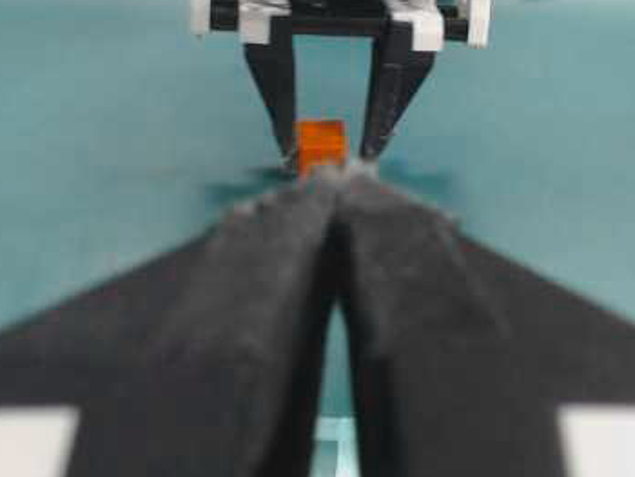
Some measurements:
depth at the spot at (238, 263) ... 3.3 in.
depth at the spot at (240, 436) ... 2.5 in.
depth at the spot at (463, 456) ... 2.4 in.
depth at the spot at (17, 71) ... 27.5 in.
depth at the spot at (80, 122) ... 26.0 in.
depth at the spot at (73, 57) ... 28.2 in.
